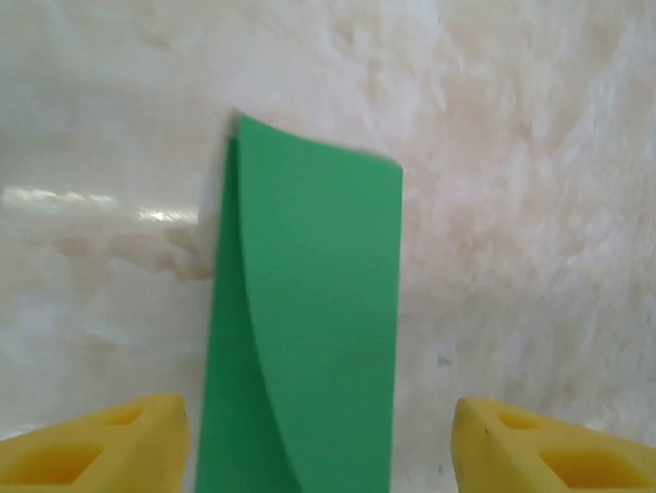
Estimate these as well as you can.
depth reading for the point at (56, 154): 153 millimetres
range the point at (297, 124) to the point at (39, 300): 118 millimetres
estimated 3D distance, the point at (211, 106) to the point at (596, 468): 162 millimetres
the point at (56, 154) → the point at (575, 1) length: 333 millimetres
